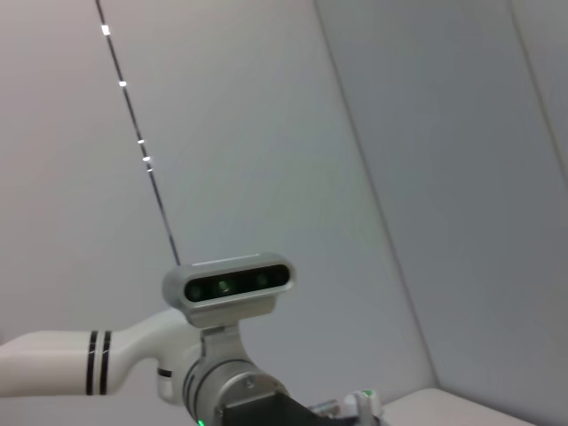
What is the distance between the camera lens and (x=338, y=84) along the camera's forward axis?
95.9 centimetres

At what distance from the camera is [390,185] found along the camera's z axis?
2.964 feet

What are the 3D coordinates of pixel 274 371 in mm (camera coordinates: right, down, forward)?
(-25, 264, 905)

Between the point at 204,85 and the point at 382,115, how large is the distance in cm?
29.5

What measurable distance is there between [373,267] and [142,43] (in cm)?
53.8

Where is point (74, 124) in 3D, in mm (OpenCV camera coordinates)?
(-331, -137, 831)

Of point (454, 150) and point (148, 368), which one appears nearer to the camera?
point (454, 150)

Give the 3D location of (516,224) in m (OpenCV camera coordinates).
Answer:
(0.277, 0.012, 0.662)

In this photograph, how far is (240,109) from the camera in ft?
2.969

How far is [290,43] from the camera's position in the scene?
3.084 feet

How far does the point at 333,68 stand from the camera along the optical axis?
958 millimetres

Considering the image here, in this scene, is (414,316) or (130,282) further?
(414,316)

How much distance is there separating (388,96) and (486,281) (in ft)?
1.028

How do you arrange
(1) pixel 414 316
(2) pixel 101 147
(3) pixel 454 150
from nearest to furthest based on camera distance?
1. (3) pixel 454 150
2. (2) pixel 101 147
3. (1) pixel 414 316

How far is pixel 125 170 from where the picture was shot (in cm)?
84.8

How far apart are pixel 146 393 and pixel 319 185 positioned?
438 millimetres

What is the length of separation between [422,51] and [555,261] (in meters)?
0.320

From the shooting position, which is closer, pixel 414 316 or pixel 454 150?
pixel 454 150

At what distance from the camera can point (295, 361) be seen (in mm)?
912

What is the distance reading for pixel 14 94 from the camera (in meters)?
0.810

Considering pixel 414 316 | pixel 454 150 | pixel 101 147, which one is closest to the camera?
pixel 454 150

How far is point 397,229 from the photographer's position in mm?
927

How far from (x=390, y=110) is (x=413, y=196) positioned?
139 millimetres
